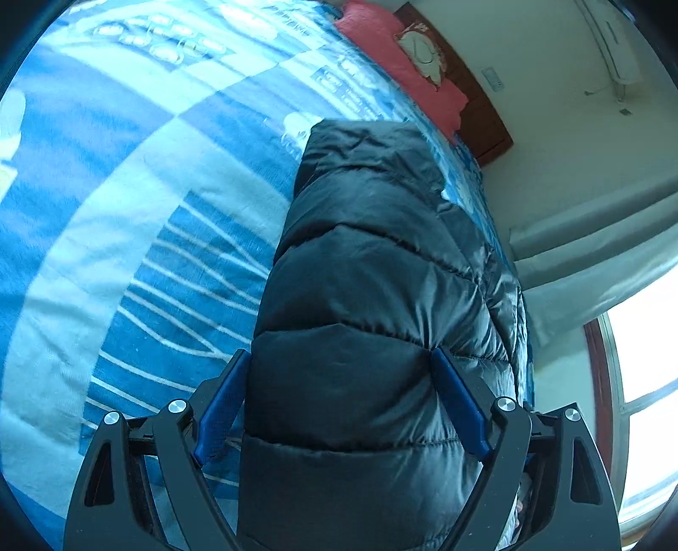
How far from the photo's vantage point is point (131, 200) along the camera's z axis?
90 mm

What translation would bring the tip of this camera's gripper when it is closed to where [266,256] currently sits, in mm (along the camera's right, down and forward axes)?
(-43, -51, 15)

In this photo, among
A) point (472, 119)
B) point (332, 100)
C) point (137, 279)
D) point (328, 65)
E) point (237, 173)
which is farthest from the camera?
point (472, 119)

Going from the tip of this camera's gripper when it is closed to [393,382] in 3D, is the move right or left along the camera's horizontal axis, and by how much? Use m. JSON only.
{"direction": "right", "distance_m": 0.020}

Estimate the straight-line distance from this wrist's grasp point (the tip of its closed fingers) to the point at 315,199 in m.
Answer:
0.08

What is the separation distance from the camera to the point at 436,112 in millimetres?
947

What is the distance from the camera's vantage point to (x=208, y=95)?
0.469 ft

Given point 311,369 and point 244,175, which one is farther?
point 244,175

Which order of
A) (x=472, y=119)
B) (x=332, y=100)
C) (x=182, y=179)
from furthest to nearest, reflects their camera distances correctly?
1. (x=472, y=119)
2. (x=332, y=100)
3. (x=182, y=179)

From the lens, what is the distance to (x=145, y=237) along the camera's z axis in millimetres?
94

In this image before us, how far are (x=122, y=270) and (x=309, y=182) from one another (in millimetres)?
121

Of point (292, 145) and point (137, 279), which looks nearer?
point (137, 279)

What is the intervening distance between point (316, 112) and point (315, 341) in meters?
0.27

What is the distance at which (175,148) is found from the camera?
114 millimetres

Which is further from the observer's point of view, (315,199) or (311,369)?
(315,199)

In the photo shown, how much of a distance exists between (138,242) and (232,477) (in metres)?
0.12

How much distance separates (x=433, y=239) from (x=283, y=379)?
0.312 ft

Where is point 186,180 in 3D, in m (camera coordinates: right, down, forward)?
(-0.086, -0.057, 0.117)

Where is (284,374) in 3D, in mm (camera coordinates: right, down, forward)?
(-21, 34, 91)

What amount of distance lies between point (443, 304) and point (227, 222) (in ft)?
0.40

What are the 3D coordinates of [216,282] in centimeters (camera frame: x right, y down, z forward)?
(-6.2, -0.1, 11.8)

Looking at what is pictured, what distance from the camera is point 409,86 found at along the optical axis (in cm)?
83.9

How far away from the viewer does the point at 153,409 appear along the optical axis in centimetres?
7.6

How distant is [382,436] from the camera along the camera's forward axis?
0.08 m

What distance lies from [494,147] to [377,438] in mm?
1880

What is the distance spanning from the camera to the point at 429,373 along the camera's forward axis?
0.10m

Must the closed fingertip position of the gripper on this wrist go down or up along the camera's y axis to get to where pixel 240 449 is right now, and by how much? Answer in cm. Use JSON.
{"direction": "down", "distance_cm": 4.3}
